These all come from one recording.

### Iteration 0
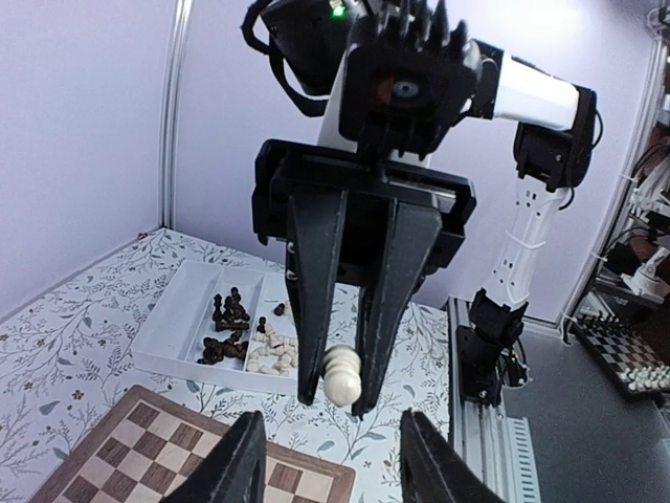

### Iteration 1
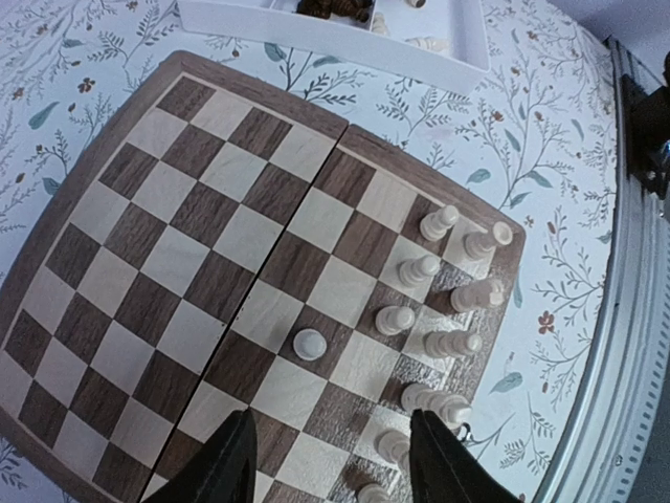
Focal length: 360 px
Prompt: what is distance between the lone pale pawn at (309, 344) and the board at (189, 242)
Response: They're about 3.3 in apart.

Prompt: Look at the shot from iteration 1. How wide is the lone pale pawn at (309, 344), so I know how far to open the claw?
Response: 0.7 in

